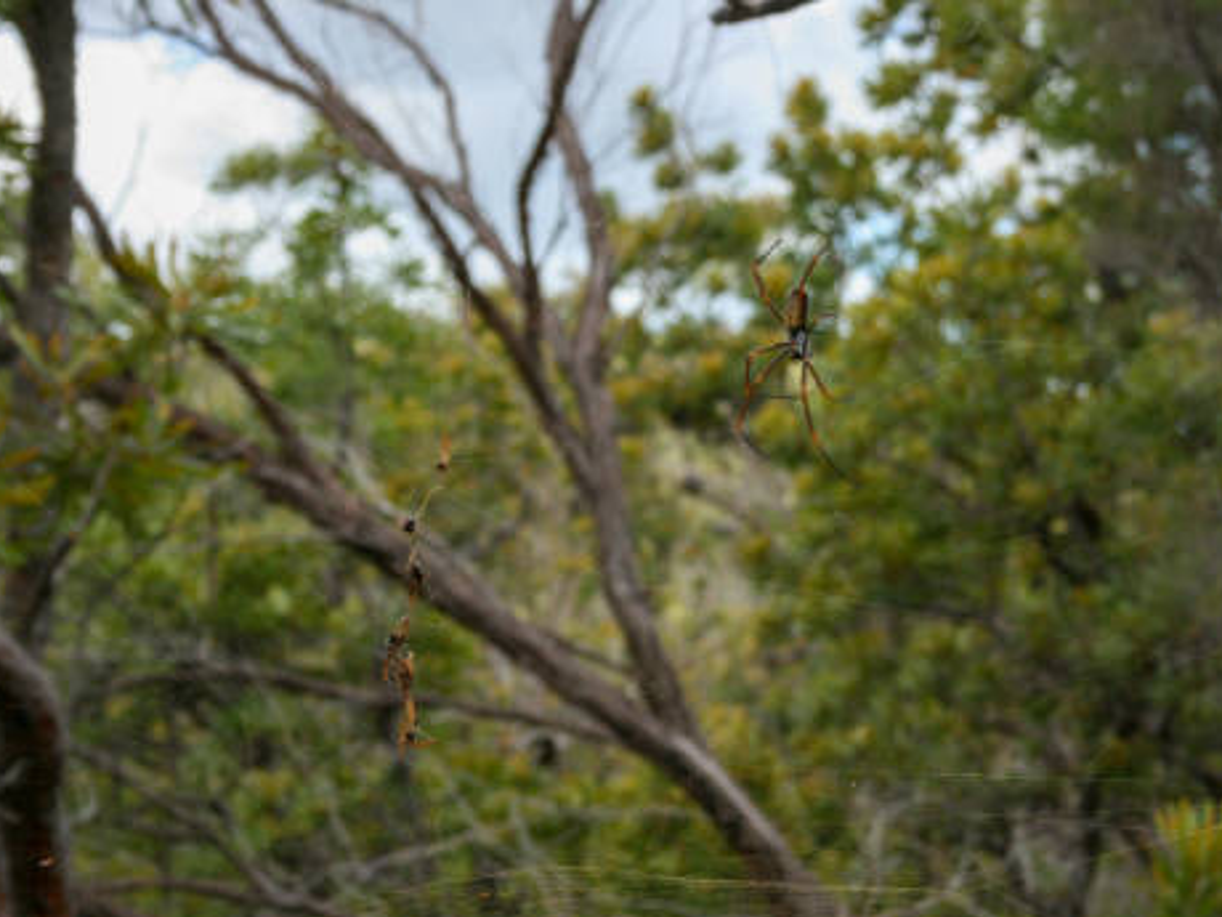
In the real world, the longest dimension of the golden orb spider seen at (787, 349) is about 100 mm.
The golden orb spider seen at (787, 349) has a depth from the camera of 684 mm.
